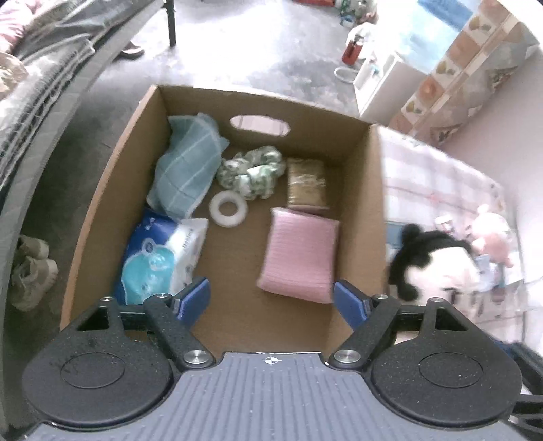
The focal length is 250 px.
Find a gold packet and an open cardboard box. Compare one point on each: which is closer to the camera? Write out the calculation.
Gold packet: at (307, 183), depth ≈ 32.8 cm
Open cardboard box: at (373, 204), depth ≈ 24.8 cm
Compare the depths: 24.8 < 32.8
Closer: open cardboard box
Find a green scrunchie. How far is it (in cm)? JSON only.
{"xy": [253, 171], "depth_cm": 31.4}
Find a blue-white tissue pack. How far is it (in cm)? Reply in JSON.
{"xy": [160, 261], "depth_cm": 24.9}
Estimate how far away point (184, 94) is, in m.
0.270
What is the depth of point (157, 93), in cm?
25.9
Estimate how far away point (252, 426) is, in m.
0.039
